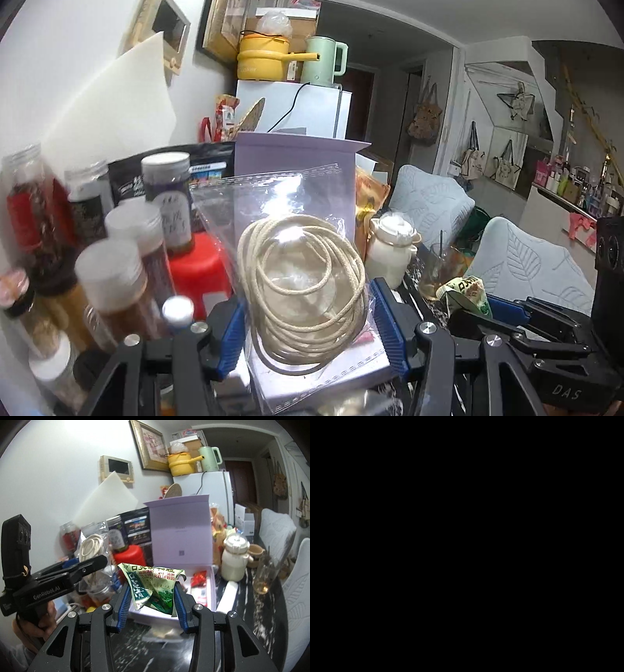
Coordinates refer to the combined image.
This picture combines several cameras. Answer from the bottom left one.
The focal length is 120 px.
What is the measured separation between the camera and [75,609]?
35.5 cm

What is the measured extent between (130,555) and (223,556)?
0.308m

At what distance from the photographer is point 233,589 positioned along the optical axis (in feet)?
0.988

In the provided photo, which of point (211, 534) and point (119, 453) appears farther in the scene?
point (119, 453)

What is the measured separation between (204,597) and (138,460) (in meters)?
0.892

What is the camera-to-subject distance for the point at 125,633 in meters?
0.279

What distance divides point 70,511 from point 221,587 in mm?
637

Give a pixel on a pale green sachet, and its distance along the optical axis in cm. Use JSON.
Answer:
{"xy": [150, 586], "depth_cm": 11.0}

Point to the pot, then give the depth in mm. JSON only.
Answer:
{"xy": [180, 464], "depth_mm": 776}

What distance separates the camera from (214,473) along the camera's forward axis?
0.713m

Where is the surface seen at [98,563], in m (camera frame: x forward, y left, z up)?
(0.143, 0.071, -0.015)

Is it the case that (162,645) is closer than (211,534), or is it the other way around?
(162,645)

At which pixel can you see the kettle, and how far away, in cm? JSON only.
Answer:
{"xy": [210, 459], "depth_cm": 67.7}

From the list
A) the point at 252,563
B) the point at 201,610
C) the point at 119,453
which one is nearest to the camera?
the point at 201,610

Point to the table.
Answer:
[250,606]

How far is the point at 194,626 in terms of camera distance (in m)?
0.059

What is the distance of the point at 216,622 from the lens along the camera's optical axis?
0.061 m

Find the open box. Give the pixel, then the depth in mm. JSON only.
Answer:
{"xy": [180, 528], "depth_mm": 406}

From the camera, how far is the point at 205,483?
0.803 metres

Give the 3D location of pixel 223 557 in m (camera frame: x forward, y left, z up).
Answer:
(0.347, -0.237, -0.017)

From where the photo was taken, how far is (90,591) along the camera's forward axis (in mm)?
313
